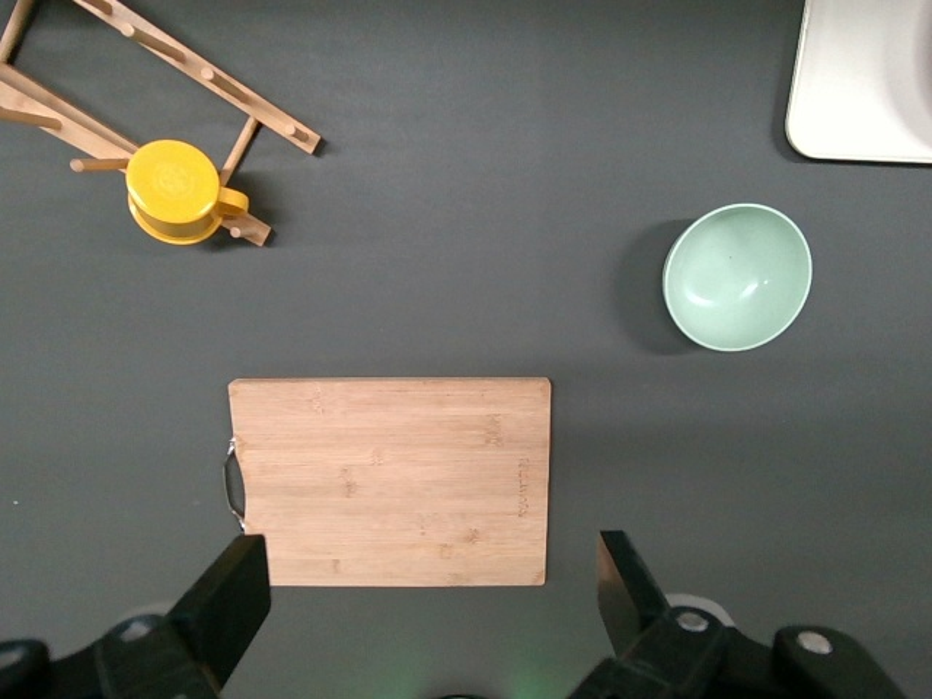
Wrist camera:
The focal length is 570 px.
you're the gripper. is the yellow cup at 179,203 less than 830 millimetres from your fingertips?
[a] No [b] Yes
b
